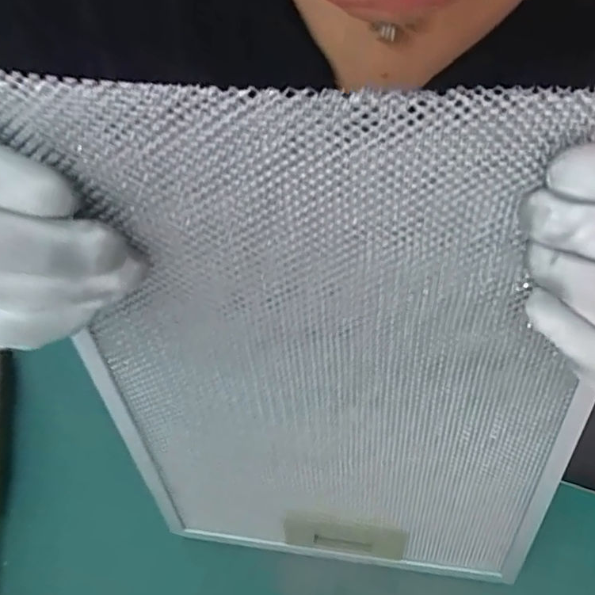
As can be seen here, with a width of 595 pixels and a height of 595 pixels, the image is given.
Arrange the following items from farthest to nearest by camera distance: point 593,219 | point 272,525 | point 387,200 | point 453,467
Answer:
1. point 272,525
2. point 453,467
3. point 387,200
4. point 593,219

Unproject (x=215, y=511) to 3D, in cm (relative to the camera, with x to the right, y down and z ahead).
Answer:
(-5.5, 15.0, 38.5)

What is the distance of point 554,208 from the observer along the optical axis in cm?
18.5

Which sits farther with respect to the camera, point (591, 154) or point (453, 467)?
point (453, 467)

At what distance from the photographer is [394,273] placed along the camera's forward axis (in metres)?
0.258

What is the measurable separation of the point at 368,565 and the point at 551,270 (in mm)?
316

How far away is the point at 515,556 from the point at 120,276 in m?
0.310

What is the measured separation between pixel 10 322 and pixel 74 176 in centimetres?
6.5

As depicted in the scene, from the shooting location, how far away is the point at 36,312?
22.8 centimetres

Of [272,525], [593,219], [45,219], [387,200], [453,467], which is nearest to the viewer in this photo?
[593,219]

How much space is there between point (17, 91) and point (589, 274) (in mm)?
199

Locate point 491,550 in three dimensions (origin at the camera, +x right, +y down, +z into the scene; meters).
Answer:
(0.132, 0.172, 0.348)

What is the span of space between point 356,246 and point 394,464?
0.503 feet

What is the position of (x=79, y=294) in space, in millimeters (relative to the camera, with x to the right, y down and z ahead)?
(-81, 0, 227)

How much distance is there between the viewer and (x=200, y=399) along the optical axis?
0.321 m

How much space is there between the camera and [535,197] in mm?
190

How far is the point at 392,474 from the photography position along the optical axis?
1.102 ft

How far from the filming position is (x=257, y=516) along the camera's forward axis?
1.252 ft

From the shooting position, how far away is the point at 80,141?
0.683 feet

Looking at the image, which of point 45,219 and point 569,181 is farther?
point 45,219

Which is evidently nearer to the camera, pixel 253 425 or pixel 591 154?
pixel 591 154

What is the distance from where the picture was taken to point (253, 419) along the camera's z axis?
1.086 feet

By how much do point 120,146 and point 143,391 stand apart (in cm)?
14.8
